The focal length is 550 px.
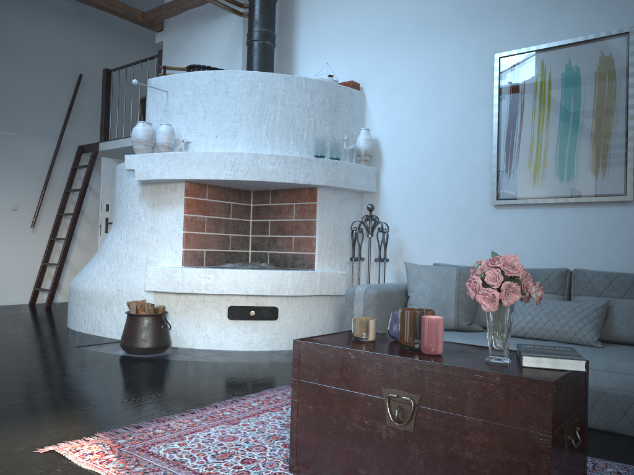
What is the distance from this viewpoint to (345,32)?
17.3 feet

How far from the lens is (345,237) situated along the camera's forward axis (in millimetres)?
4872

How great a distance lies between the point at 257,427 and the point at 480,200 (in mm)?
2695

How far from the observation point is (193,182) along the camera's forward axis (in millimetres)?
4596

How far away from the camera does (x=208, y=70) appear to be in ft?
15.1

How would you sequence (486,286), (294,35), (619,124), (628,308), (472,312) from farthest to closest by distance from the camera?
1. (294,35)
2. (619,124)
3. (472,312)
4. (628,308)
5. (486,286)

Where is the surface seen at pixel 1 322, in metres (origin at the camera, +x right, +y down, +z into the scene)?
(-3.21, 0.87, 5.58)

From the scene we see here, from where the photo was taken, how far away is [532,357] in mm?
1660

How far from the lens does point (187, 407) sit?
2.82 metres

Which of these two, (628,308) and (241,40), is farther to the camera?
(241,40)

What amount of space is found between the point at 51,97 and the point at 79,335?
417 centimetres

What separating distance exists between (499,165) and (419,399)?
2.97 meters

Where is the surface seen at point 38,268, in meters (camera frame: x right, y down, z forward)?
(-3.79, 0.43, 7.46)

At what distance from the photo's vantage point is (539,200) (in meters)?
4.05

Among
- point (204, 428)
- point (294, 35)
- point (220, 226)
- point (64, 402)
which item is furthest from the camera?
point (294, 35)

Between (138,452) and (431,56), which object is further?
(431,56)

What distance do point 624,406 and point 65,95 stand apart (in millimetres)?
7709

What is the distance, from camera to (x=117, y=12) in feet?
20.7

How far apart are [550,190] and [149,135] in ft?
10.6

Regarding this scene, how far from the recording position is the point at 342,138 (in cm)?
477

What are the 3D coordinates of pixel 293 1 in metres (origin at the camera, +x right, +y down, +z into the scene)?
(-0.24, -2.45, 5.69)

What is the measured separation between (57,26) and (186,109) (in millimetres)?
4329
